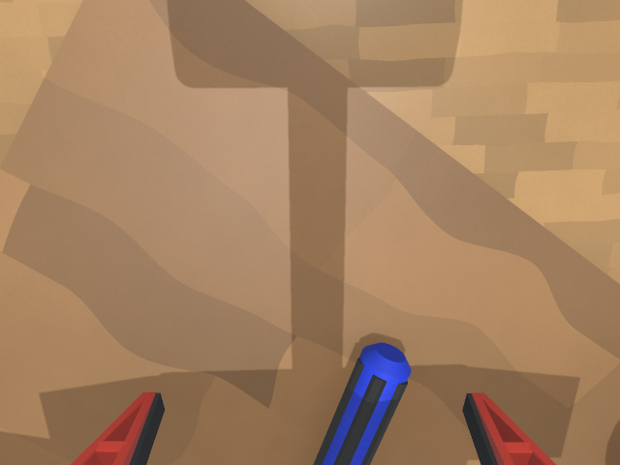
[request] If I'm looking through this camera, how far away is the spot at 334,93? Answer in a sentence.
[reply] Its depth is about 11.7 cm.
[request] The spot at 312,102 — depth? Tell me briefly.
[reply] 11.8 cm, roughly.
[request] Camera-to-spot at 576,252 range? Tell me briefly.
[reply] Close to 13.5 cm.
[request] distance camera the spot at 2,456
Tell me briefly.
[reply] Depth: 14.9 cm.
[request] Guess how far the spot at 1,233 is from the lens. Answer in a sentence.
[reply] It's roughly 12.6 cm from the lens.
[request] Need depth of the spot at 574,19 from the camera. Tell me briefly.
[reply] Roughly 11.5 cm.
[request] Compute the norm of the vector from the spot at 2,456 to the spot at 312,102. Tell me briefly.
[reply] Just about 15.8 cm.
